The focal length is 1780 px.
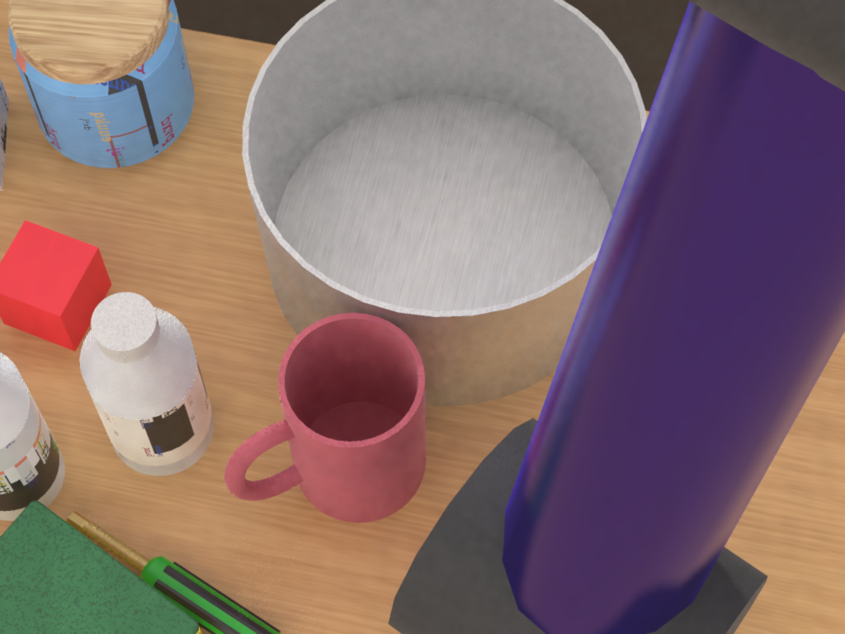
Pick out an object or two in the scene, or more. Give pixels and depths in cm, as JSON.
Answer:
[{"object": "mug", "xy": [347, 402], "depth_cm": 93.5}, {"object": "pot", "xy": [442, 177], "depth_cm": 99.4}]

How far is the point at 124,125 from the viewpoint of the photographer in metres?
0.960

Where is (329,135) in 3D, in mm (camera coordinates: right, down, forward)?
(-52, -102, 1006)

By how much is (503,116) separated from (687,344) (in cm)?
50.9

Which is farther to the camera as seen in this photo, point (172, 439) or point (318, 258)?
point (318, 258)

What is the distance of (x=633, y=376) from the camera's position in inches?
21.33

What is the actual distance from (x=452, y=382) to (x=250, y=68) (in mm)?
244

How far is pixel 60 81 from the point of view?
0.929 metres

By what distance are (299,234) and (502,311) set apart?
182mm

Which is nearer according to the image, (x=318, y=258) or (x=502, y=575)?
(x=502, y=575)

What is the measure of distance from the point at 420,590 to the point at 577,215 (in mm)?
354

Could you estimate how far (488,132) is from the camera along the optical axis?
1007 millimetres

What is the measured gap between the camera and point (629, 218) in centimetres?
51.6

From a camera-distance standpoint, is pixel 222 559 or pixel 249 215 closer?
pixel 222 559

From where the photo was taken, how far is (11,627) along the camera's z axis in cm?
85.5

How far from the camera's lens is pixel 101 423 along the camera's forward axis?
3.070 feet

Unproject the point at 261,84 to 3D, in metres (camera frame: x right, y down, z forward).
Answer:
(-0.080, -0.116, 0.893)

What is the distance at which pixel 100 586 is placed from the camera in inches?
34.02
